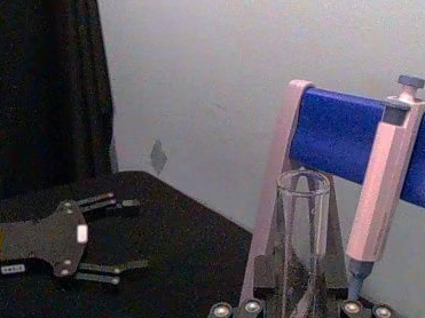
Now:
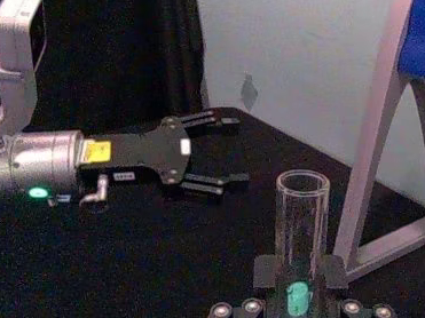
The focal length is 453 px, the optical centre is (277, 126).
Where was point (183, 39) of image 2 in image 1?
[91, 102]
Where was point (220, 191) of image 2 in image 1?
[117, 280]
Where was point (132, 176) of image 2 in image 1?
[22, 268]
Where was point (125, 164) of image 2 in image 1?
[14, 256]
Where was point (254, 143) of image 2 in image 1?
[161, 212]
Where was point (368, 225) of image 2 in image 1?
hidden
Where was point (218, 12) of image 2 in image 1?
[127, 76]
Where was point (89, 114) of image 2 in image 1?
out of view
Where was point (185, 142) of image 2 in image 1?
[81, 228]
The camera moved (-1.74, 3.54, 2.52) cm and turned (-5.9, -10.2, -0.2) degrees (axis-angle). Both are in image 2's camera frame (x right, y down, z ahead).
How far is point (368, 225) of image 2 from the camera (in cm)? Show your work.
In image 1: hidden, so can't triangulate
Depth ≈ 52.9 cm
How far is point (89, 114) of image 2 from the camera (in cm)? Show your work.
In image 1: out of view, so can't triangulate
Depth ≈ 98.4 cm
